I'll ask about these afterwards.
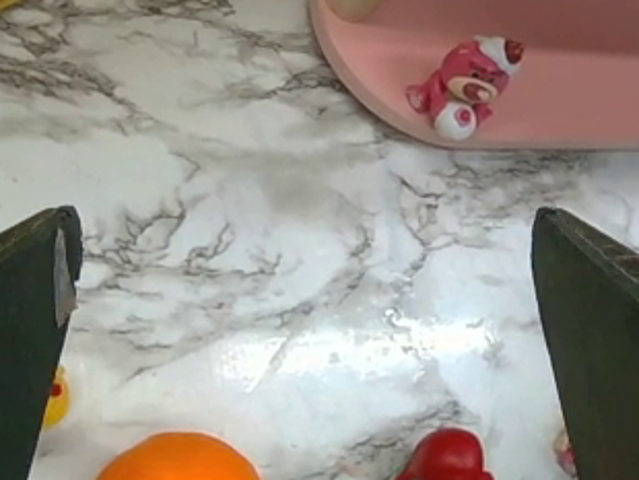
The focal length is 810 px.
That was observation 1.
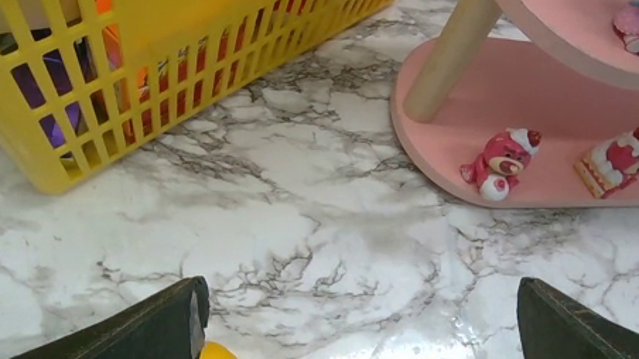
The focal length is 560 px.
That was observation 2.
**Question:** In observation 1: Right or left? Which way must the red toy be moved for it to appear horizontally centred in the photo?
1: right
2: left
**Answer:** 2

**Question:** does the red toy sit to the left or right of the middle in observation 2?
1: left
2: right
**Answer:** 2

